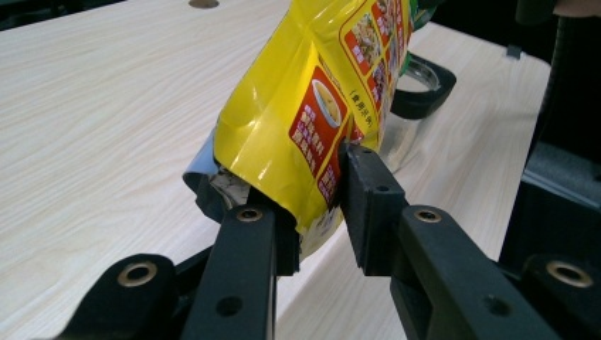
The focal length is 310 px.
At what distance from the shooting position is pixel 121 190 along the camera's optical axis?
0.241m

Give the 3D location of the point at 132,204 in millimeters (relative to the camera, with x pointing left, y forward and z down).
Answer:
(127, 234, 27)

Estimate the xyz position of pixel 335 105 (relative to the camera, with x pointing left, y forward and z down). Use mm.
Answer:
(-12, 100, -21)

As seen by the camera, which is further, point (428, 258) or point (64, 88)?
point (64, 88)

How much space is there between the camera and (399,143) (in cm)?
25.6

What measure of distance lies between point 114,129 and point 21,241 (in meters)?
0.119

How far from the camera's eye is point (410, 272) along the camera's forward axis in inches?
2.90

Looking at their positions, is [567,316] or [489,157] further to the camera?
[489,157]

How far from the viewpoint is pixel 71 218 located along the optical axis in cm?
22.0

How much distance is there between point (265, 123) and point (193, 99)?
27.3 cm

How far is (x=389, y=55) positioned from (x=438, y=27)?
1.632ft

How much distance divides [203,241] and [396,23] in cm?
18.2

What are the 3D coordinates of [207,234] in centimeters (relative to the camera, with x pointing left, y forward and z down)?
(6.6, 22.3, 4.7)

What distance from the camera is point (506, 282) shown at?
54 mm

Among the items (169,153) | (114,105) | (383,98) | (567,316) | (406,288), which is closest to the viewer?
(567,316)

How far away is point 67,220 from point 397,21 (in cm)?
25.0

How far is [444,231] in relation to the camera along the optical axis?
0.068 meters

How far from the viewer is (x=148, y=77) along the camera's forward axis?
1.146 feet

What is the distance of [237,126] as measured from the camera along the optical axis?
0.084 m

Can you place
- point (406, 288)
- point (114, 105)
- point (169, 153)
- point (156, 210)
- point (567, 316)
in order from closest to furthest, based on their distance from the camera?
point (567, 316) → point (406, 288) → point (156, 210) → point (169, 153) → point (114, 105)

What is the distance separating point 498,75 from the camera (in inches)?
17.43

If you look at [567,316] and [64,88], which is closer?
[567,316]

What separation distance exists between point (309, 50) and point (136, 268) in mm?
75
